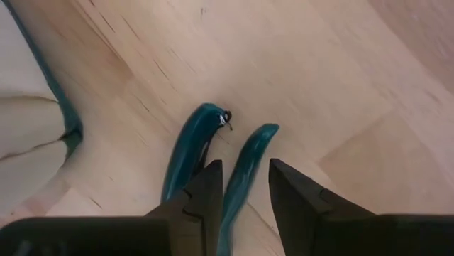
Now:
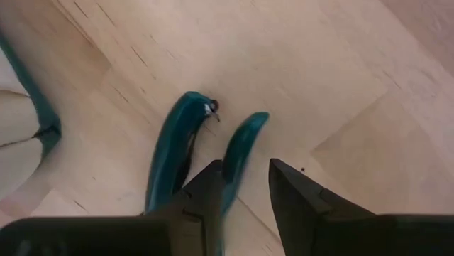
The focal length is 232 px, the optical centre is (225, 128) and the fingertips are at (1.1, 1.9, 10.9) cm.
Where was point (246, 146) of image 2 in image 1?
[257, 154]
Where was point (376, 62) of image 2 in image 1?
[381, 82]
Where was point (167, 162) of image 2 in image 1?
[182, 167]
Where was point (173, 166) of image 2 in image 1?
[189, 171]
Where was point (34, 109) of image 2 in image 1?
[61, 114]
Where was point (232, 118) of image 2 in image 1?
[244, 128]
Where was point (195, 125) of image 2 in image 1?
[209, 134]
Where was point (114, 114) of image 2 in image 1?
[135, 121]
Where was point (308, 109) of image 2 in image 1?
[317, 122]
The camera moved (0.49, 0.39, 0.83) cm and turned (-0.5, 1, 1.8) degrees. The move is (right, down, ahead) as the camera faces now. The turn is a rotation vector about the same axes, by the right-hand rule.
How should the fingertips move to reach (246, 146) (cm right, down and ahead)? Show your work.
Same point in image 1: (257, 154)
Lens distortion: small
Corrected for the turn = (257, 154) rotated by (0.5, -1, -1.8) degrees = (254, 151)
Shift in x = 254 - 246 = 8 px, too small to triangulate
Depth by eye ~ 11.5 cm
Right of the camera = (x - centre x) * depth / focal length = (246 - 225) * 11.5 / 232 = 1.0 cm
Down from the camera = (y - centre y) * depth / focal length = (146 - 128) * 11.5 / 232 = 0.9 cm
From the fingertips = (right, down, depth) - fingertips = (1.0, 0.9, 11.5) - (1.1, 1.9, 10.9) = (-0.1, -1.0, 0.6) cm
Between the fingers? maybe
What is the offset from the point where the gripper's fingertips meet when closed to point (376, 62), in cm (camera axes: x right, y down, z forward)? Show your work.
Same point in image 1: (381, 82)
Lens distortion: small
Corrected for the turn = (381, 82) rotated by (0.5, -1, -1.8) degrees = (374, 76)
Shift in y = 76 - 62 = 14 px
Pixels from centre = 76 - 128 = -52 px
Depth = (focal length * move down - pixels from centre * move ahead) / shift = (232 * 0.39 - (-52) * 0.83) / 14 = (90.48 - (-43.16)) / 14 = 133.64 / 14 = 9.5 cm
Right of the camera = (x - centre x) * depth / focal length = (376 - 225) * 9.5 / 232 = 6.2 cm
Down from the camera = (y - centre y) * depth / focal length = (62 - 128) * 9.5 / 232 = -2.7 cm
From the fingertips = (right, down, depth) - fingertips = (6.2, -2.7, 9.5) - (1.1, 1.9, 10.9) = (5.1, -4.6, -1.4) cm
Between the fingers? no
